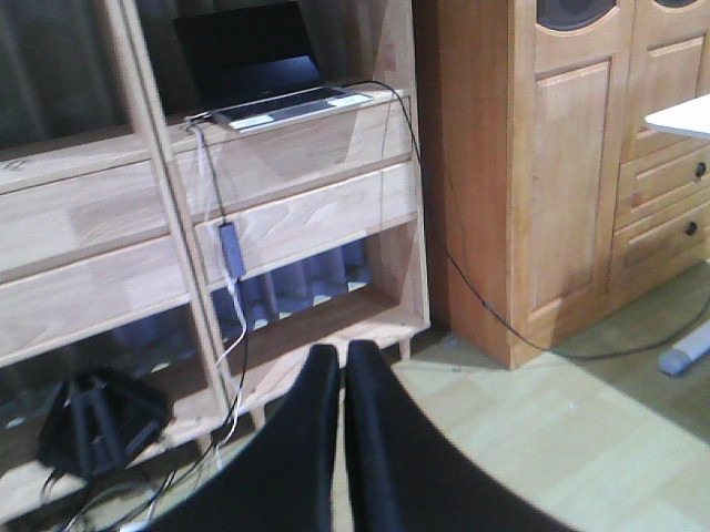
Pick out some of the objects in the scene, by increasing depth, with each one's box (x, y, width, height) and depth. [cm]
- wooden shelf: [0, 134, 150, 60], 99.0 cm
- wooden shelf: [0, 162, 169, 121], 100.1 cm
- wooden shelf: [0, 237, 190, 129], 104.1 cm
- wooden cabinet: [0, 0, 428, 522], 104.6 cm
- wooden shelf: [168, 83, 244, 70], 106.9 cm
- black cable: [185, 119, 41, 104], 112.3 cm
- wooden shelf: [170, 94, 242, 129], 117.7 cm
- white tabletop: [646, 94, 64, 46], 120.5 cm
- black cable: [40, 469, 23, 36], 121.5 cm
- wooden shelf: [195, 164, 222, 125], 121.7 cm
- black laptop: [173, 1, 198, 130], 128.1 cm
- wooden cabinet: [415, 0, 295, 367], 129.2 cm
- white cable: [61, 482, 94, 50], 130.5 cm
- black cable: [98, 279, 152, 253], 131.5 cm
- wooden shelf: [0, 358, 224, 165], 135.2 cm
- wooden shelf: [240, 287, 188, 126], 153.7 cm

